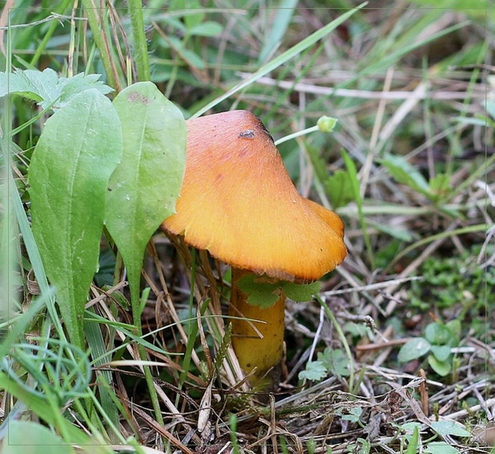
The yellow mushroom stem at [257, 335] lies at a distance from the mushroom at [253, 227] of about 0.039m.
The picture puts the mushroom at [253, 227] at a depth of 0.192m.
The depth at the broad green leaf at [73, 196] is 0.193m.
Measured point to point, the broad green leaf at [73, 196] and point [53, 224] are 0.008m apart.
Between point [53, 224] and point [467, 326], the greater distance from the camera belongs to point [467, 326].
